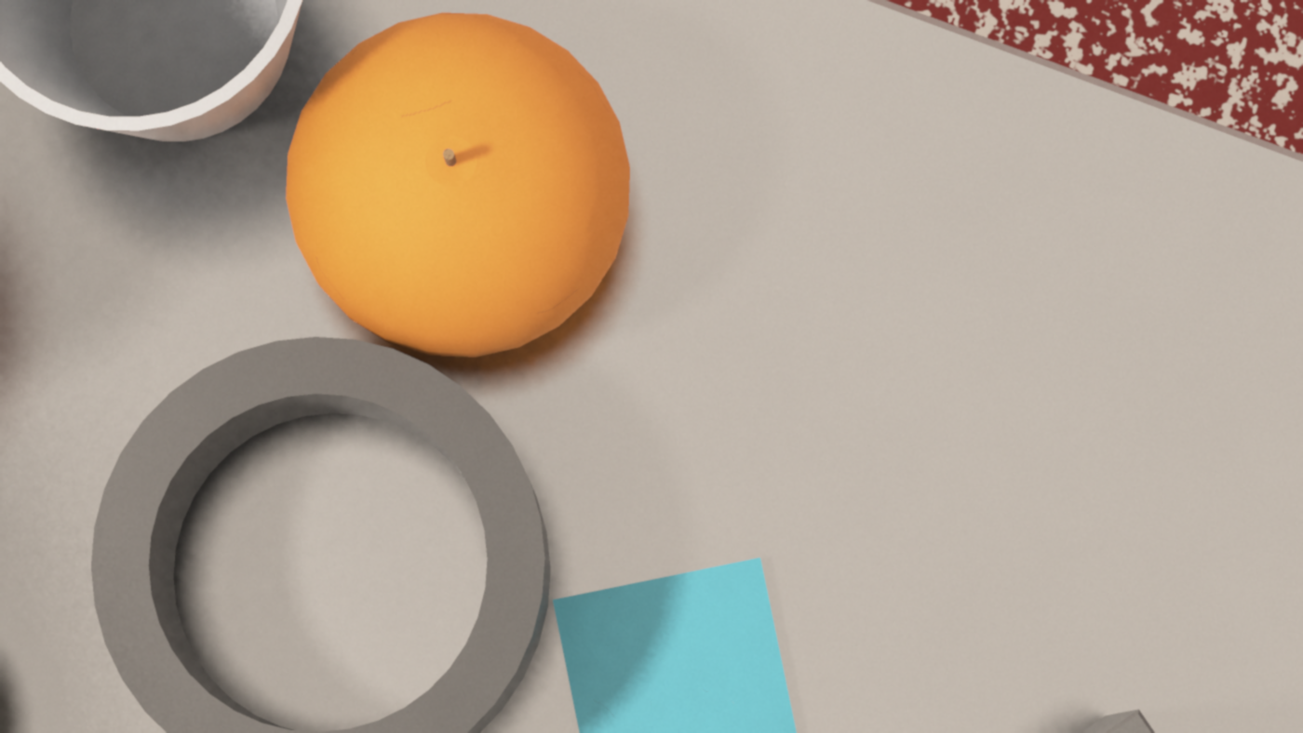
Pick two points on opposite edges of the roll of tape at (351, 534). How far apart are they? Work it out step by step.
Physical size ≈ 10.2 cm
Edges: (94, 534), (546, 534)
Size in pixels = 546 - 94 = 452 px
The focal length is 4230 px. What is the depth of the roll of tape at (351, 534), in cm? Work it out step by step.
Distance from the camera = focal length * physical size / size in pixels = 4230 * 10.2 / 452 = 95.5 cm
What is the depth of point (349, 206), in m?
0.939
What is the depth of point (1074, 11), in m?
1.798
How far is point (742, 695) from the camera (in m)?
0.990
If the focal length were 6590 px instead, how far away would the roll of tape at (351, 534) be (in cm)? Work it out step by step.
Distance from the camera = focal length * physical size / size in pixels = 6590 * 10.2 / 452 = 148.7 cm
